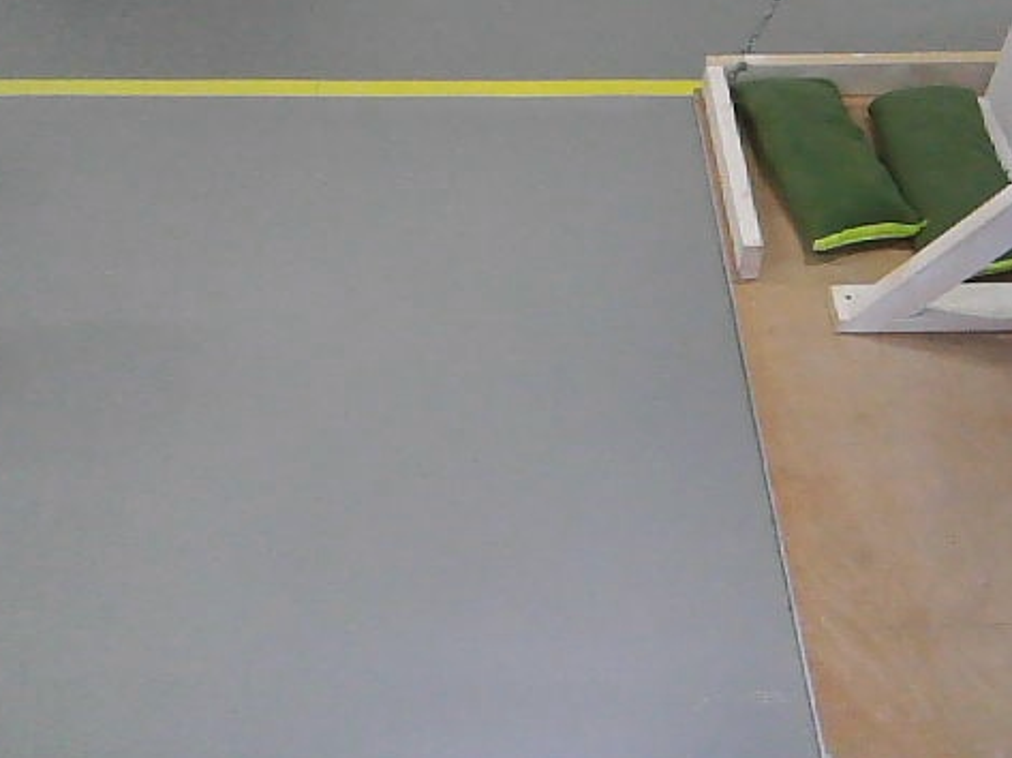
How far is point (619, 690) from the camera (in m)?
1.34
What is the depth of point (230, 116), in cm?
207.7
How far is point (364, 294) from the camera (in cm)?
179.5
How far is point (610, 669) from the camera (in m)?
1.35
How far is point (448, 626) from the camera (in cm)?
140.6
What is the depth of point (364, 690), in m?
1.34
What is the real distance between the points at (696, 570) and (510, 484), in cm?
29.8
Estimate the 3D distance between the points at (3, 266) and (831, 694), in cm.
153.6
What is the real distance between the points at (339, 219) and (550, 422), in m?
0.61
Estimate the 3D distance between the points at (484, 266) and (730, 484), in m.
0.60
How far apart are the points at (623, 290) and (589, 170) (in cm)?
34.1
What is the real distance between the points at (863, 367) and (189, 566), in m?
1.05
